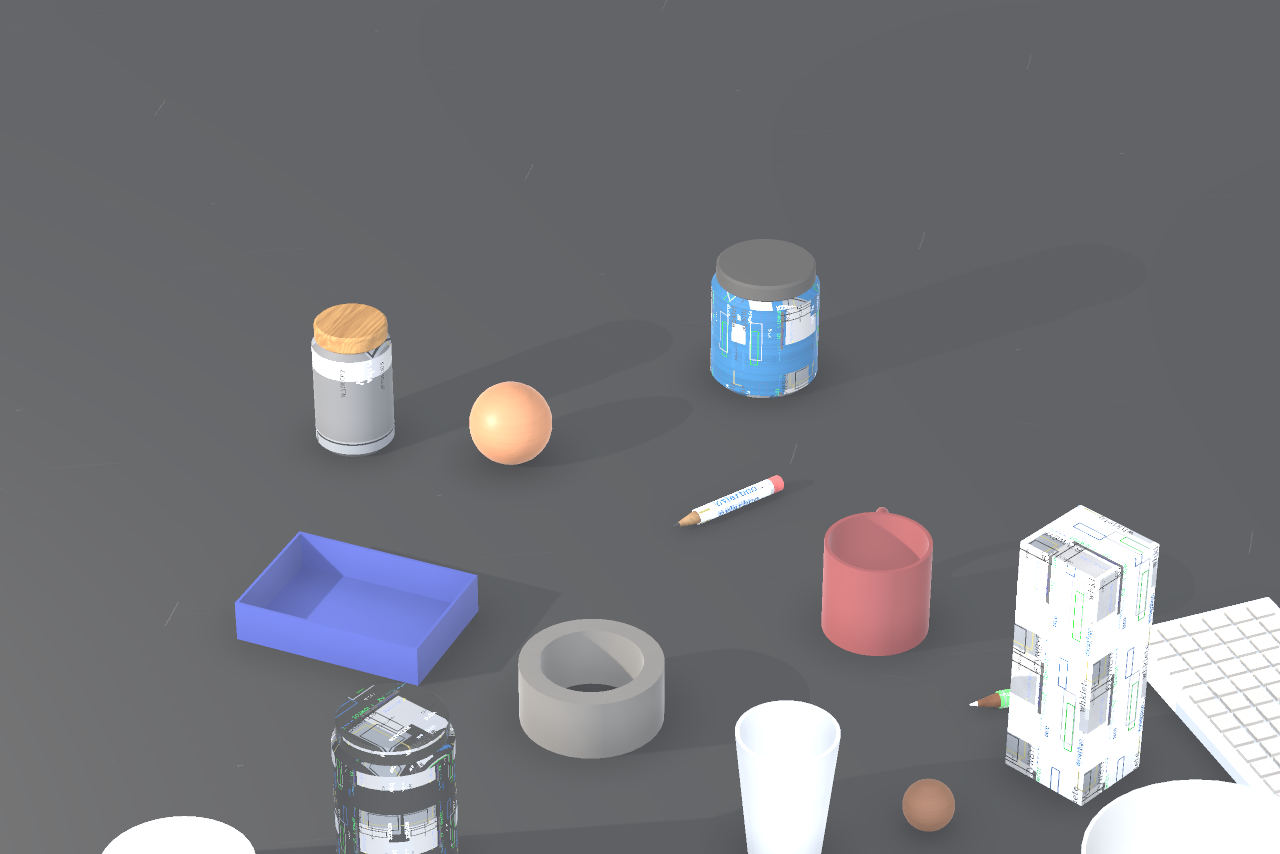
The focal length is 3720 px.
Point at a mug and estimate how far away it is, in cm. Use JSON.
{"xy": [876, 583], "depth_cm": 274.3}
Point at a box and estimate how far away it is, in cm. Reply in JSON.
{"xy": [1081, 653], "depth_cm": 256.2}
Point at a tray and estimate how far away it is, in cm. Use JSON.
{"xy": [357, 607], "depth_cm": 282.4}
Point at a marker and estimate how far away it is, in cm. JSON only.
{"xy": [733, 501], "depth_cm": 293.5}
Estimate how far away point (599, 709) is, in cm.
264.8
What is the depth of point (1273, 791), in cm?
261.5
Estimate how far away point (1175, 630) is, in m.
2.777
